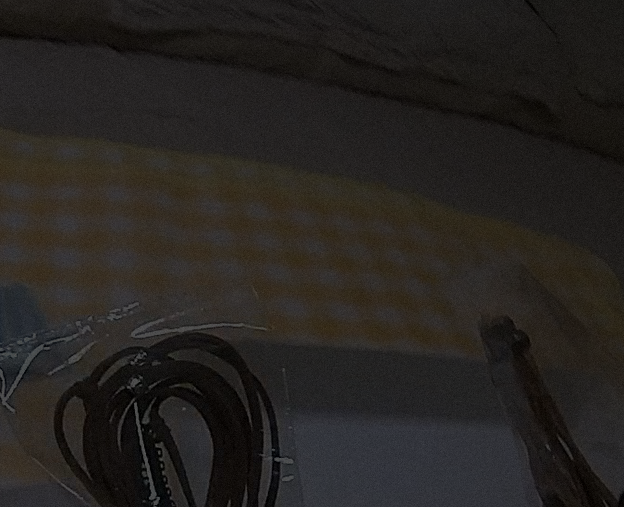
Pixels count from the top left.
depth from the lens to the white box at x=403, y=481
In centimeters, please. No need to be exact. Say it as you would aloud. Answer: forty-one centimetres
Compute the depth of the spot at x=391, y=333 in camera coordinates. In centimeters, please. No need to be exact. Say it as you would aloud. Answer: fifty-three centimetres
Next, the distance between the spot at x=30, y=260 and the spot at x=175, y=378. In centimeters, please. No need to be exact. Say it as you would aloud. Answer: thirty-six centimetres
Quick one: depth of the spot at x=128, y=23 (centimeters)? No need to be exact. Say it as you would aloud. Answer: eighty centimetres
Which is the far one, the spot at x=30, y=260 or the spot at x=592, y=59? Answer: the spot at x=592, y=59
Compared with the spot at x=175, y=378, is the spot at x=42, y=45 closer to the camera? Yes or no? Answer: no
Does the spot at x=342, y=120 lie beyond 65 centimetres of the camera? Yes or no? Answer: yes
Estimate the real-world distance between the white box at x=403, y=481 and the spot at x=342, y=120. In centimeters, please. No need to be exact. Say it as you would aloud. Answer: fifty-three centimetres
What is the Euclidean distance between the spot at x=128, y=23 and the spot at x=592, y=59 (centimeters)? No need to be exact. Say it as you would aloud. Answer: seventy-six centimetres
